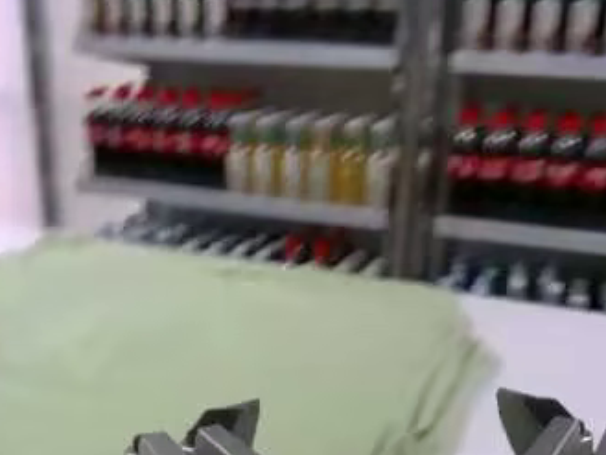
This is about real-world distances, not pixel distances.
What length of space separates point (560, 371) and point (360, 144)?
53.4 cm

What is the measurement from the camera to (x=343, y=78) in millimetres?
990

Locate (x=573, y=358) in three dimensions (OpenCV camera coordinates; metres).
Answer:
(0.190, 0.091, 0.406)

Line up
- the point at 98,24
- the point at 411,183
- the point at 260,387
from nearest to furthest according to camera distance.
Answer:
the point at 260,387
the point at 411,183
the point at 98,24

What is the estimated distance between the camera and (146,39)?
101.2cm

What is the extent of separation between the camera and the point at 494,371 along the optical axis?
1.281 feet

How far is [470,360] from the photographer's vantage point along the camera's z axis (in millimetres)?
403

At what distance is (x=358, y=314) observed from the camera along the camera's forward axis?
0.462 meters

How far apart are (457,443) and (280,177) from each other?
634mm

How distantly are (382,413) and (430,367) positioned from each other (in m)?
0.063

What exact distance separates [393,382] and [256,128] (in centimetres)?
60.5

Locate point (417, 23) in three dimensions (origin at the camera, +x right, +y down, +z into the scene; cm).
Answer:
(14.0, -24.7, 75.2)

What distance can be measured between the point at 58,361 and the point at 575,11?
2.366 feet

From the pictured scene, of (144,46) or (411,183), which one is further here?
(144,46)

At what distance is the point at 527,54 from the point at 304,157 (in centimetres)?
33.3

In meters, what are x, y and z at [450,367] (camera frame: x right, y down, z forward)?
(0.099, 0.094, 0.397)

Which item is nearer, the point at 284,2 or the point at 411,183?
the point at 411,183

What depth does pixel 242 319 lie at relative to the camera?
0.452 meters

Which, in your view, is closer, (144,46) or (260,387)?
(260,387)

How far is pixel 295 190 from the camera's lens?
0.907 meters

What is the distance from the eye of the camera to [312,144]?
2.959 feet

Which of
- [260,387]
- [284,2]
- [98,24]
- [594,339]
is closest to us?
[260,387]

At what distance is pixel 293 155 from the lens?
0.891 m
